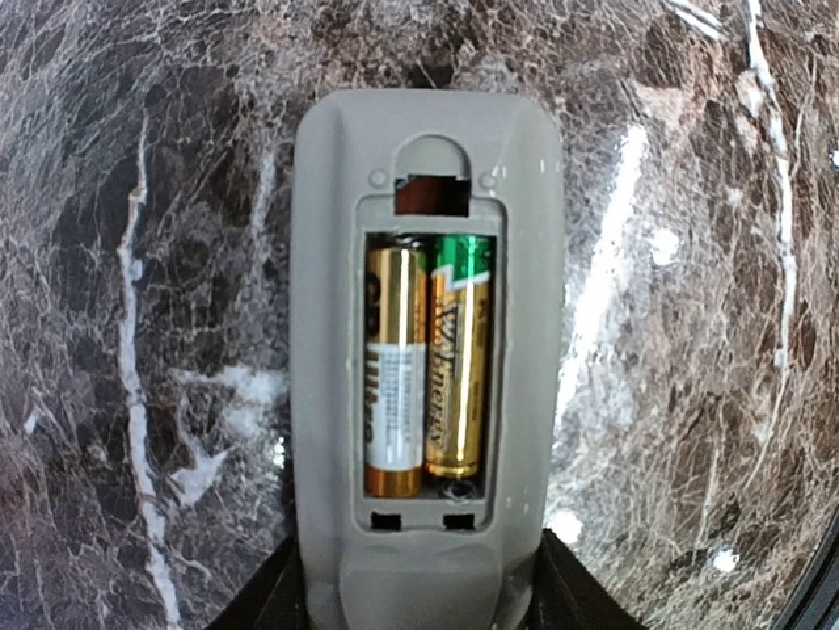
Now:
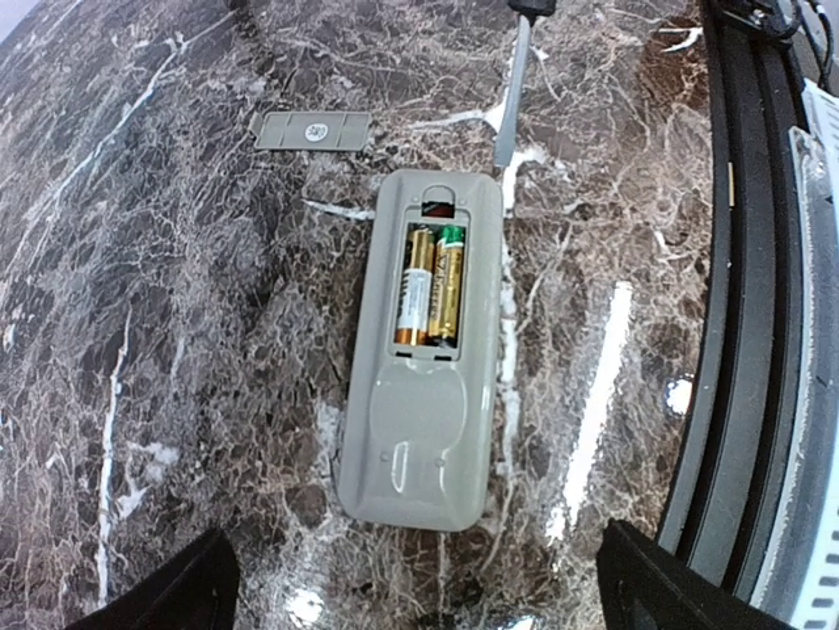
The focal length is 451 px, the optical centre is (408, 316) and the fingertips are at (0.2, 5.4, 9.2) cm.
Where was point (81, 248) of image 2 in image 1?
[40, 41]
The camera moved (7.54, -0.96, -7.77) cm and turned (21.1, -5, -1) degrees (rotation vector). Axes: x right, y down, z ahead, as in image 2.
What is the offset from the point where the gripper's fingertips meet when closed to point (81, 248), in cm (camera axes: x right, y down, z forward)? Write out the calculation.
Match in image 1: (40, 41)
Lens distortion: too large to triangulate
Depth by eye ≈ 19.6 cm
Right of the camera ≈ -17.6 cm
Down from the camera ≈ -3.6 cm
From the fingertips = (right, down, depth) − fingertips = (-17.6, -3.6, 19.6) − (0.2, 5.4, 9.2) = (-17.8, -9.0, 10.4) cm
Between the fingers? no
